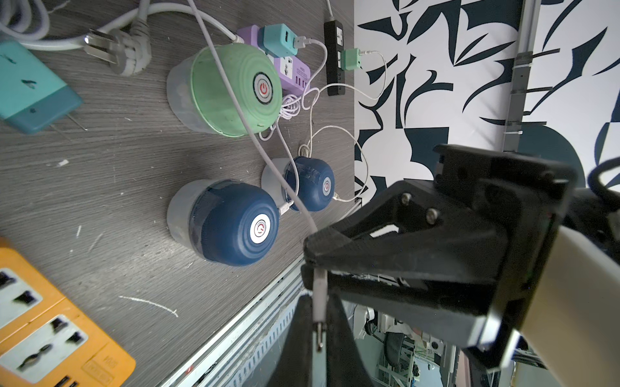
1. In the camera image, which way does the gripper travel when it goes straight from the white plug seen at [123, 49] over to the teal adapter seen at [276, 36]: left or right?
Right
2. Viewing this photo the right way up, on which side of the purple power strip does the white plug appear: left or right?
Left
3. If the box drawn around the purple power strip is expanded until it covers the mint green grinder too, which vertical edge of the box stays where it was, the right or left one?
Right
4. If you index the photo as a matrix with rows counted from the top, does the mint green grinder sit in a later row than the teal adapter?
Yes
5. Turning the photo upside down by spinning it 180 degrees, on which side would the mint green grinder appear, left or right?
Right
